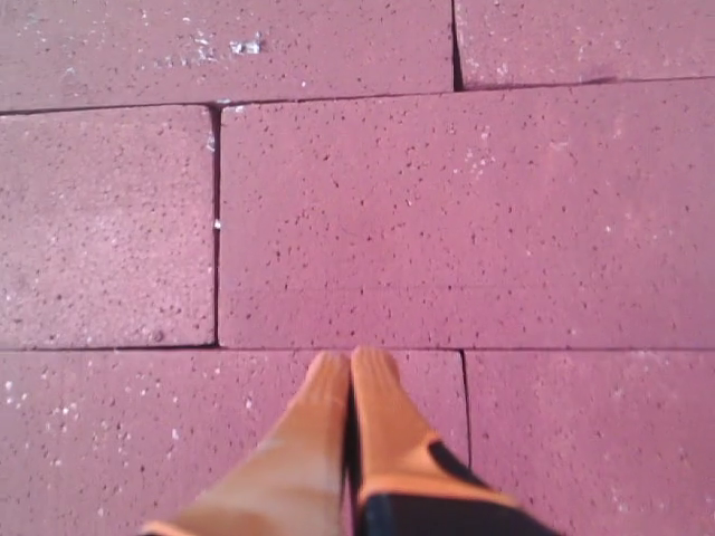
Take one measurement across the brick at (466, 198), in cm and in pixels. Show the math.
Physical span ≈ 11.6 cm
Edge pixels: (466, 94), (466, 345)
Span in the image = 345 − 94 = 251 px
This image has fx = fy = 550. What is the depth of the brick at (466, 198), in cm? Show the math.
Depth = focal length × physical span / span in the image = 550 × 11.6 / 251 = 25.4 cm
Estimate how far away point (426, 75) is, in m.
0.26
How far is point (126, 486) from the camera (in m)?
0.26
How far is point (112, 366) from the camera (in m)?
0.26
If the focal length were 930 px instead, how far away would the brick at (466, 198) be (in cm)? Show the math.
Depth = focal length × physical span / span in the image = 930 × 11.6 / 251 = 43.0 cm
